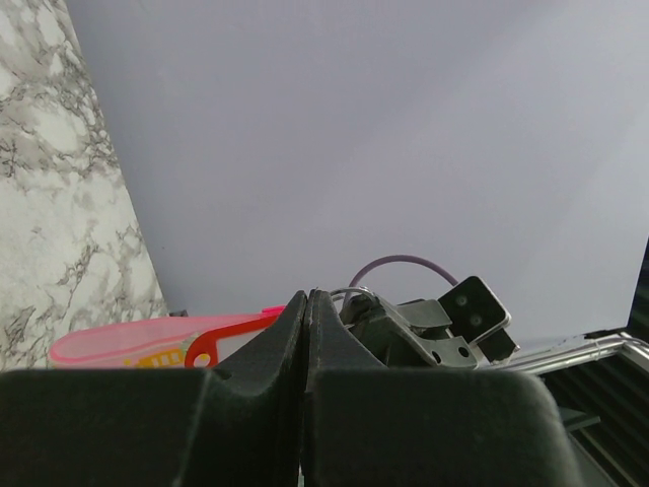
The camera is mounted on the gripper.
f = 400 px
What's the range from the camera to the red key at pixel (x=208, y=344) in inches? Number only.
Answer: 6.4
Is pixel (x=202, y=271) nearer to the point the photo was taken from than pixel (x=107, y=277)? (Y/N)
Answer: N.
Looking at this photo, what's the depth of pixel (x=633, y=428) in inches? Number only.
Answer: 89.4
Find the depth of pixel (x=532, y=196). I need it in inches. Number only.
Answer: 29.0
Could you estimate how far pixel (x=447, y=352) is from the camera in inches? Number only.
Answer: 9.5
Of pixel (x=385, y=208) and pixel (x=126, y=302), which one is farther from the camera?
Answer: pixel (x=385, y=208)
